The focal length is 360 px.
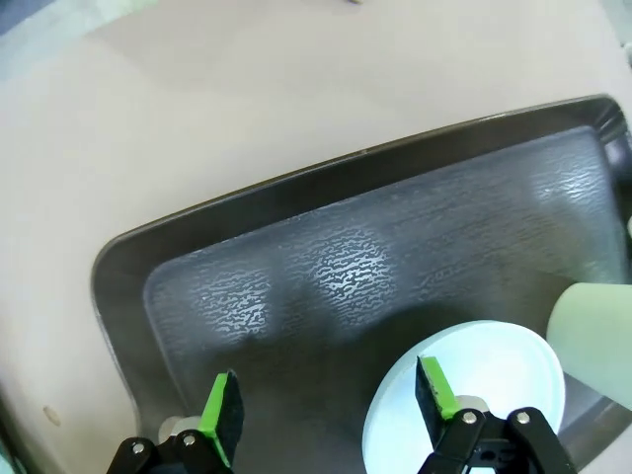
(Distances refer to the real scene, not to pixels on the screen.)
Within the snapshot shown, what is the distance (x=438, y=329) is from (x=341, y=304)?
63 mm

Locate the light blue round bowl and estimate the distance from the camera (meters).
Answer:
[493, 375], 0.151 meters

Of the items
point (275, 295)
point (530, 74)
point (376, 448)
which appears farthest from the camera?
point (530, 74)

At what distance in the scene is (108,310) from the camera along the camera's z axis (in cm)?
16.6

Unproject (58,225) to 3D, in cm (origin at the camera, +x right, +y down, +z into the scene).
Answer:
(-14.0, -1.1, 16.5)

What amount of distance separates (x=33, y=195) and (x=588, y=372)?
1.138ft

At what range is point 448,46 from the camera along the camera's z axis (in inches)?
8.32

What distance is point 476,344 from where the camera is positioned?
0.151 meters

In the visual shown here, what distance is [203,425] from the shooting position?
98mm

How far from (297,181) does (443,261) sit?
0.332 ft

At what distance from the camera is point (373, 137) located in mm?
197

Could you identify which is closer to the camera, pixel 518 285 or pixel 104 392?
pixel 104 392

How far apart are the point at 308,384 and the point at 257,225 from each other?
0.301ft

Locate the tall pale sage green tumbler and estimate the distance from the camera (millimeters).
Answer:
(594, 335), 159 millimeters

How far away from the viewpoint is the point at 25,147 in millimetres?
159

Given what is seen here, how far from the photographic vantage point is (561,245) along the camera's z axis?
0.722 feet

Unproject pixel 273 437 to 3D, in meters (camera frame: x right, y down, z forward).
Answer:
(-0.021, 0.112, 0.186)

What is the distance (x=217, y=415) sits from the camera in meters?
0.102

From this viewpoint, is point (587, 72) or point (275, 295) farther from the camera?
point (587, 72)
